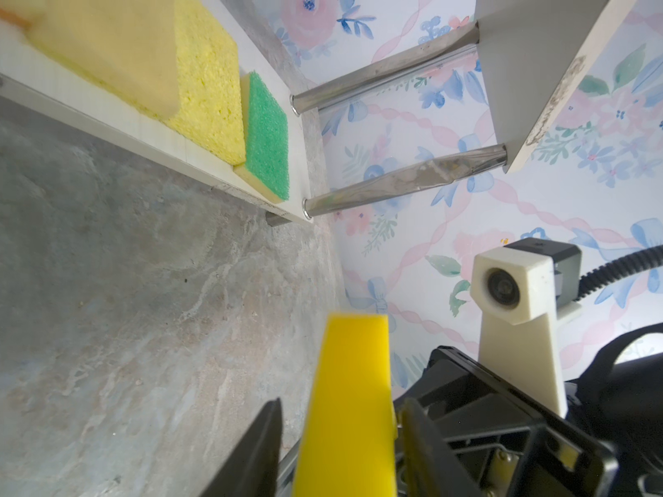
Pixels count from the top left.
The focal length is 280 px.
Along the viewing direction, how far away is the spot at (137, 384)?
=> 9 in
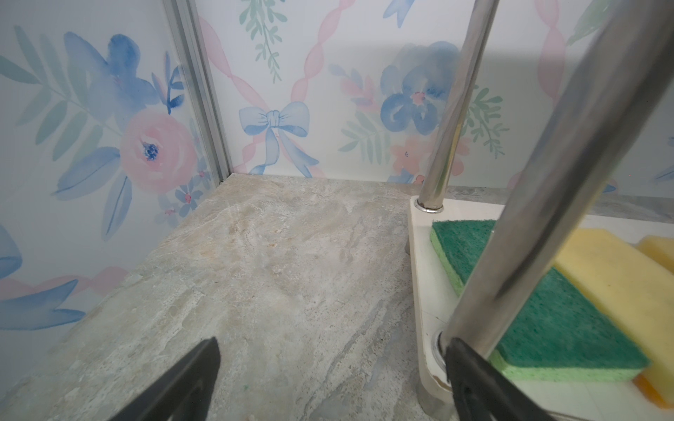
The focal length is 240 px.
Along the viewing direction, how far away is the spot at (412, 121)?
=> 17 in
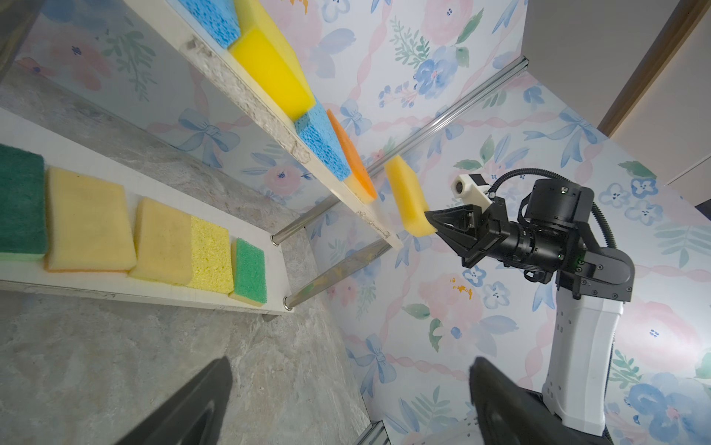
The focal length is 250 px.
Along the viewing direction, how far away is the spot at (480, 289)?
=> 29 in
